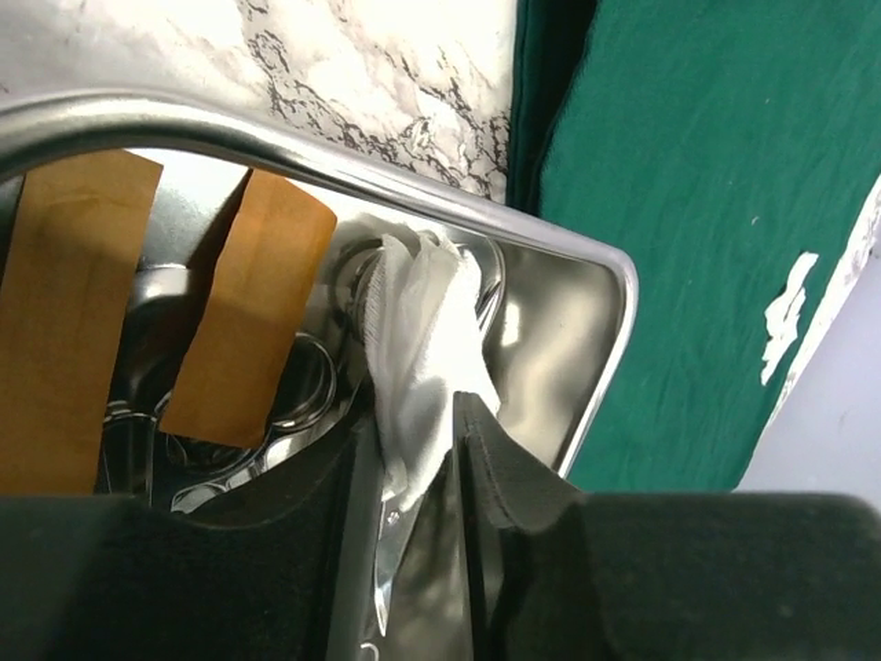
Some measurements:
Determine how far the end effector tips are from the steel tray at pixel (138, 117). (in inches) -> 4.2 inches
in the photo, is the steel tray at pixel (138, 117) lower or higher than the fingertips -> higher
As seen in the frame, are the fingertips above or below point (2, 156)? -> below
